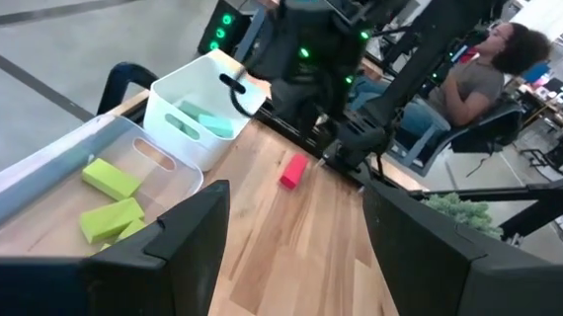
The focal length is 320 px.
Question: For alignment with the yellow-green block @ (119, 184), is a rightward move of the end effector required? Write 1 for yes and 0 for no.
Answer: 0

Question: Please tell me the depth of the yellow-green block @ (119, 184) as seen from the camera. Report lengths in inches. Round it. Digits only.
Answer: 15

